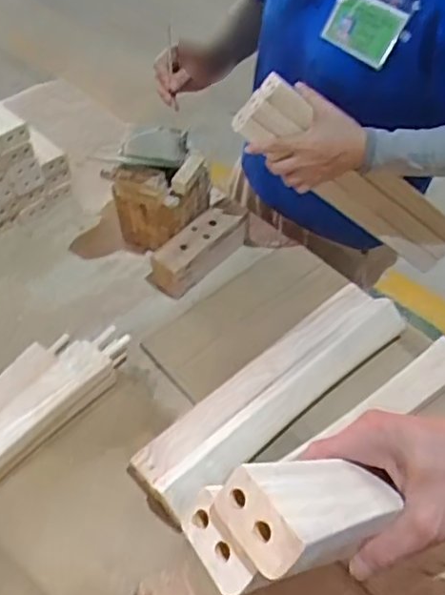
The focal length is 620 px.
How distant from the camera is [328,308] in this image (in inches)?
31.21

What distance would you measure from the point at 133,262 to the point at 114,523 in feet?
1.17

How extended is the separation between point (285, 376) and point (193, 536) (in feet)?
1.38

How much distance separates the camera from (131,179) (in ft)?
2.56

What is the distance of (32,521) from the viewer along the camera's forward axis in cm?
67.1

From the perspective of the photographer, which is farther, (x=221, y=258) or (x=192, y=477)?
(x=221, y=258)

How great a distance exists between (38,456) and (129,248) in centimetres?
33.6

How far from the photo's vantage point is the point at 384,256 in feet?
3.50

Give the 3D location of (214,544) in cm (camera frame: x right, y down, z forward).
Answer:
(-0.4, 12.7, 33.2)

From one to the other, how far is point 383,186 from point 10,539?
596 mm

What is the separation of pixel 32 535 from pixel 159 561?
13.7cm

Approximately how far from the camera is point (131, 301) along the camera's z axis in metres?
0.87

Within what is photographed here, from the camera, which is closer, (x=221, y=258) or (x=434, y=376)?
(x=434, y=376)

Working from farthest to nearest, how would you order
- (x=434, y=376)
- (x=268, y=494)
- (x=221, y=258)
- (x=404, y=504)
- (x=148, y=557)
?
(x=221, y=258) > (x=434, y=376) > (x=148, y=557) > (x=404, y=504) > (x=268, y=494)

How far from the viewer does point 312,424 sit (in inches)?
28.48

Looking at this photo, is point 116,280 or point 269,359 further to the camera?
point 116,280

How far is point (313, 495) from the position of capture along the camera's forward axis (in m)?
0.34

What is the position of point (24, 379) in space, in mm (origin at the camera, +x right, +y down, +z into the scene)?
(-232, 95, 724)

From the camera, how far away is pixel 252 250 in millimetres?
886

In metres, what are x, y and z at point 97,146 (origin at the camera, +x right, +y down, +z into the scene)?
(-0.222, -0.268, 1.073)

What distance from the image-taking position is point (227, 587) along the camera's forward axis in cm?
32.2

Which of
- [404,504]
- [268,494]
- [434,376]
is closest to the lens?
[268,494]

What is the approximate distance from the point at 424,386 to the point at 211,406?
254 millimetres
